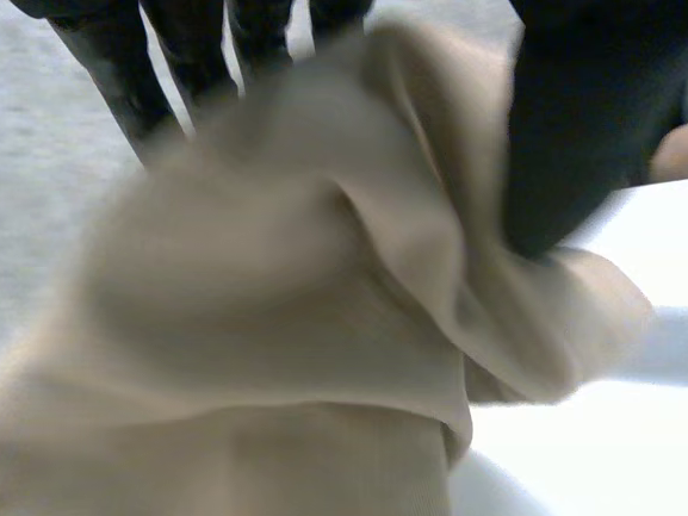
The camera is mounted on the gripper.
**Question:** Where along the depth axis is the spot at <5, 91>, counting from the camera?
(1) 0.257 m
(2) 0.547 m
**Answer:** (2)

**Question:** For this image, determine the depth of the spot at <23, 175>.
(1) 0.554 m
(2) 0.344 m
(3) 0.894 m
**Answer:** (1)

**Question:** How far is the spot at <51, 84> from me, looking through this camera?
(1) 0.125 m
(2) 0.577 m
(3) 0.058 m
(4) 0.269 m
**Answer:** (2)

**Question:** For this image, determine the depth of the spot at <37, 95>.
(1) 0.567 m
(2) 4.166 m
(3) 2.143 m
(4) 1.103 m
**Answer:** (1)

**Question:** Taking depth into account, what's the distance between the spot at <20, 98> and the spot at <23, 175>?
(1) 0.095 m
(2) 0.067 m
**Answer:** (1)

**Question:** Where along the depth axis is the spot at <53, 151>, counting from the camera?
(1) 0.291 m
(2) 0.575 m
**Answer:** (2)

